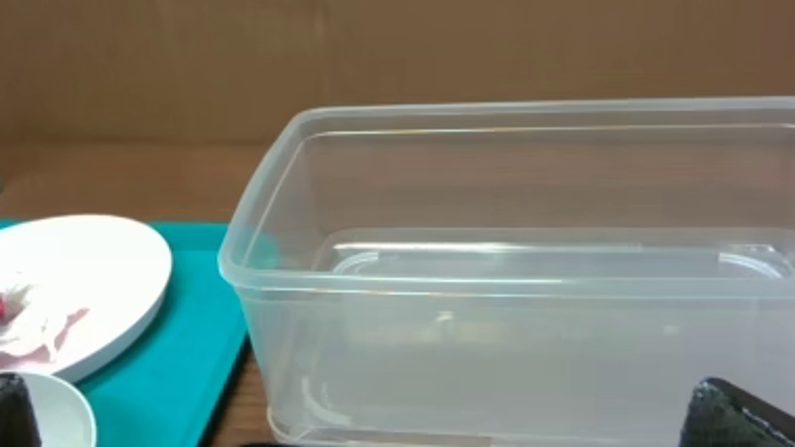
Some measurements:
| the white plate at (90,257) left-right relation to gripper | Left |
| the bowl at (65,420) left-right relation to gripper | Left |
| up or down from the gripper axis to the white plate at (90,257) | Down |
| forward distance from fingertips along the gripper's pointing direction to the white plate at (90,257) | 0.331 metres |
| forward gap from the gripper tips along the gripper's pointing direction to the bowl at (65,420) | 0.155 metres |
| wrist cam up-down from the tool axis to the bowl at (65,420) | 0.160 metres down |
